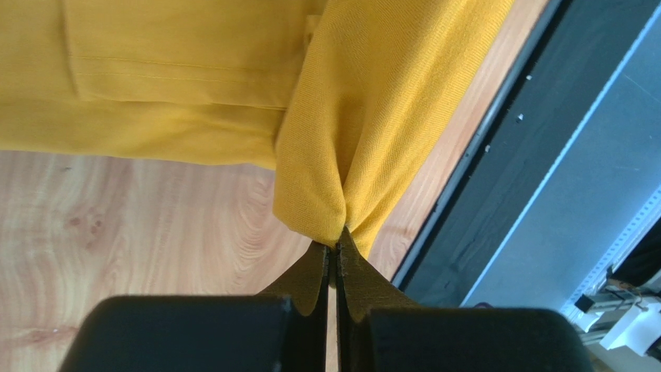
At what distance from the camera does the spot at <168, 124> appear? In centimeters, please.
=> Approximately 18.9 centimeters.
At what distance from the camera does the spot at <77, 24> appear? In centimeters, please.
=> Approximately 15.3 centimeters.
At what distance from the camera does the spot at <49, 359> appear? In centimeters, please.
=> Approximately 23.7 centimeters.
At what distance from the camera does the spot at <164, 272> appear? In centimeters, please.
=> Approximately 24.2 centimeters.
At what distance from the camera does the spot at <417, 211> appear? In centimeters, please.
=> Approximately 32.8 centimeters.
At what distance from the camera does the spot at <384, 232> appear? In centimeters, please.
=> Approximately 32.2 centimeters.
